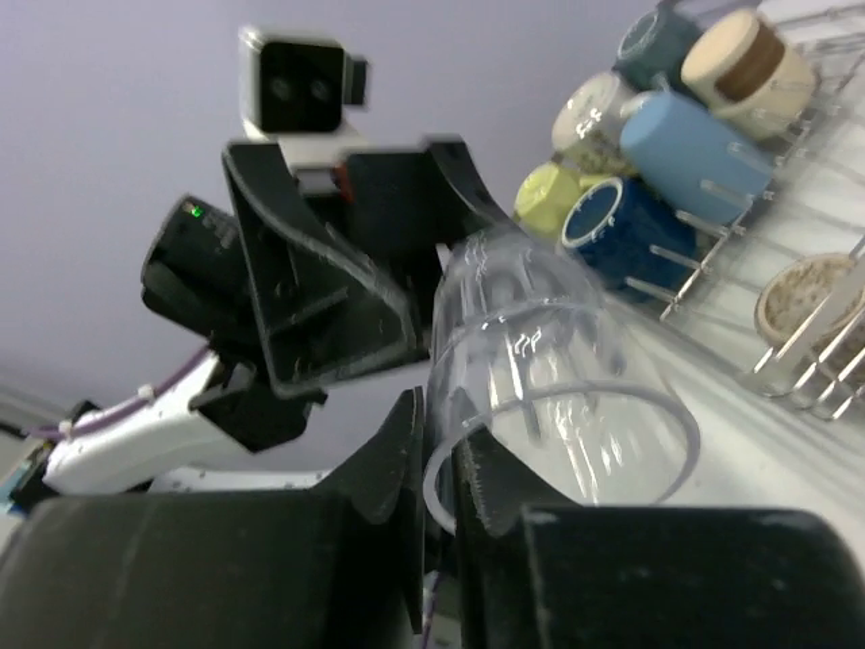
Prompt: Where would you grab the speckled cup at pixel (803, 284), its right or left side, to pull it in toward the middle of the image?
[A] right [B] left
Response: [B]

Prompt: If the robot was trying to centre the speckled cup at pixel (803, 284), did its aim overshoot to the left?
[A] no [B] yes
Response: [B]

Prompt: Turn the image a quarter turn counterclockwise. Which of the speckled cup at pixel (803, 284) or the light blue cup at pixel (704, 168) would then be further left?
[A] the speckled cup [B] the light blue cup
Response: [B]

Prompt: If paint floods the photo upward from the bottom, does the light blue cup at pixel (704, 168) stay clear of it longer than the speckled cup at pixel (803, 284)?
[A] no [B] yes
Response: [B]

